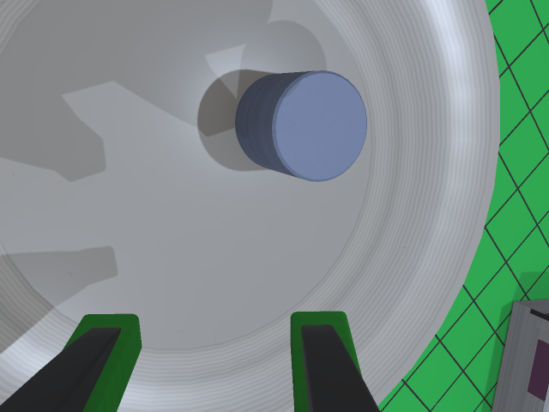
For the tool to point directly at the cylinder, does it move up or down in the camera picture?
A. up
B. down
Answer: A
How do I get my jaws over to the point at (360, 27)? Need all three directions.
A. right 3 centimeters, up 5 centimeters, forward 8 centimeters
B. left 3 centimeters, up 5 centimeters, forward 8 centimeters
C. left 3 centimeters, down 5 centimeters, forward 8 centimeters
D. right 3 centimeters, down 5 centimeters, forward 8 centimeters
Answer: A
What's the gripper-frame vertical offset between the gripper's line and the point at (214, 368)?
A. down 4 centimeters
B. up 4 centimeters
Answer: A
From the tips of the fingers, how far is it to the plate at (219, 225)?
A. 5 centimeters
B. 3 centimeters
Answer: A
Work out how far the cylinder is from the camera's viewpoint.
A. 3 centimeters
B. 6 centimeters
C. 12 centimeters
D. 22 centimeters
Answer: C
